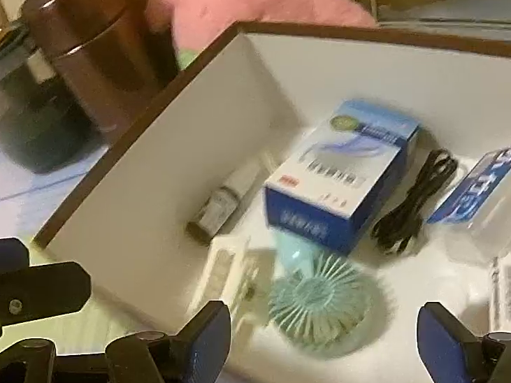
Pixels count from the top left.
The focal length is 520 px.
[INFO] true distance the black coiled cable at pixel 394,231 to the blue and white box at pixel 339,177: 2.2 inches
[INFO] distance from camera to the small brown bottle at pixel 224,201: 16.5 inches
